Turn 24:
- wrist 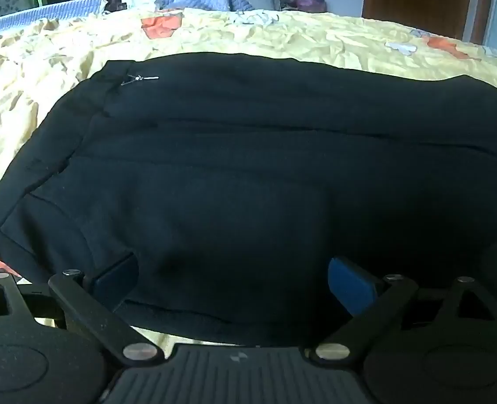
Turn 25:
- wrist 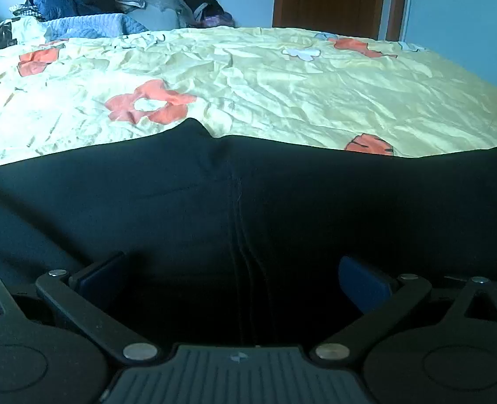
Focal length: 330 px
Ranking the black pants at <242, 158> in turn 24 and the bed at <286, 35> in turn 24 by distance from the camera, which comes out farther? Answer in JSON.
{"value": "bed"}
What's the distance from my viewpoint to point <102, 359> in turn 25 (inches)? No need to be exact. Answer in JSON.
{"value_in": 2}
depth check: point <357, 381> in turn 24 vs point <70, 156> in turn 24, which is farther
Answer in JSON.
{"value": "point <70, 156> in turn 24"}
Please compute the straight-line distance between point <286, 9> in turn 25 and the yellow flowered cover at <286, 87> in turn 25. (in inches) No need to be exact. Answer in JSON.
{"value_in": 88}
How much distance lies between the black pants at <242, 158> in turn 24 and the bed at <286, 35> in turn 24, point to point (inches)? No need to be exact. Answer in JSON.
{"value_in": 15}
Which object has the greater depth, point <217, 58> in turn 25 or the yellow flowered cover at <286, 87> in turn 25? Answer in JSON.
{"value": "point <217, 58> in turn 25"}
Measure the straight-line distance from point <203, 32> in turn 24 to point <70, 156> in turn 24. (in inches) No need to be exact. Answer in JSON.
{"value_in": 15}
